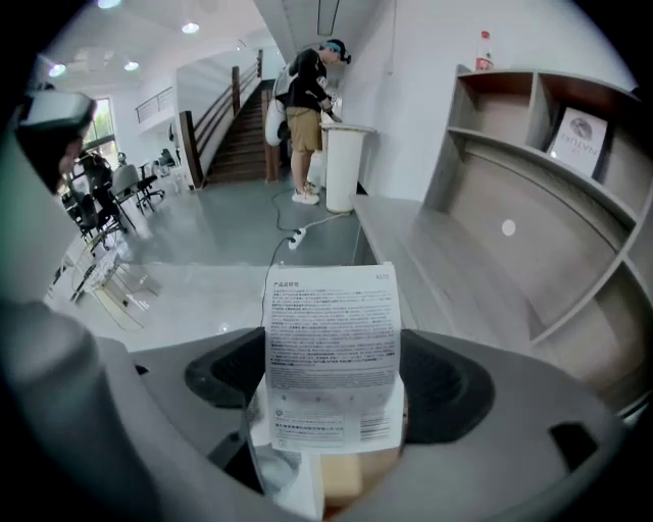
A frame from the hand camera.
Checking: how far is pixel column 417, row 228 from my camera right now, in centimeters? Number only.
46.6
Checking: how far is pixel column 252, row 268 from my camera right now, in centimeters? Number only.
91.7
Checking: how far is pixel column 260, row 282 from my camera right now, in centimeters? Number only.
97.6
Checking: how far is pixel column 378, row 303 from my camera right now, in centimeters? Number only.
8.7
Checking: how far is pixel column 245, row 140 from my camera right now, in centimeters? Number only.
246.4
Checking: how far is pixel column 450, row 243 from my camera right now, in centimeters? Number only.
42.1
